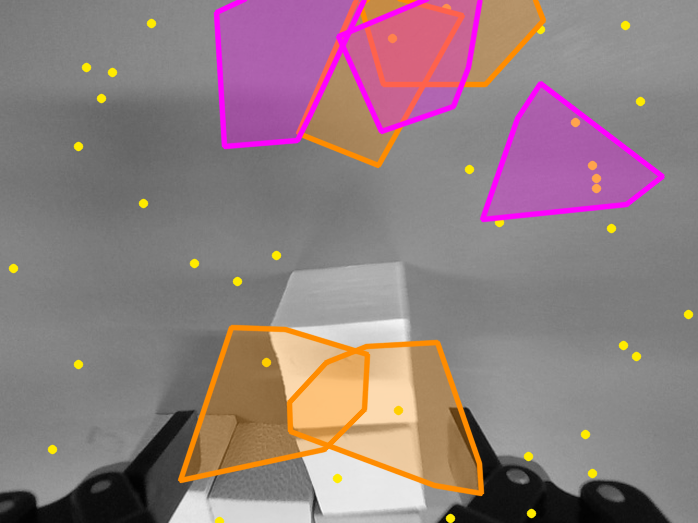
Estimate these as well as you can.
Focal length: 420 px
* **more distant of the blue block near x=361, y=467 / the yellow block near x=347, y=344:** The blue block.
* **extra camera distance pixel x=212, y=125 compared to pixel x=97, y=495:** 112 mm.
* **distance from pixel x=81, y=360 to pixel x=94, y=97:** 173 mm.
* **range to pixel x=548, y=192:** 215 mm.
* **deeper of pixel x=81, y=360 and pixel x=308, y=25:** Pixel x=81, y=360.
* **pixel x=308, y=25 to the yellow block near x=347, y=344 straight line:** 145 mm.
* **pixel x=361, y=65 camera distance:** 196 mm.
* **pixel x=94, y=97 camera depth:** 209 mm.
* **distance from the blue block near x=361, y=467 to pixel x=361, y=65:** 201 mm.
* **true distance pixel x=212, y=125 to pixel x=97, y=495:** 168 mm.
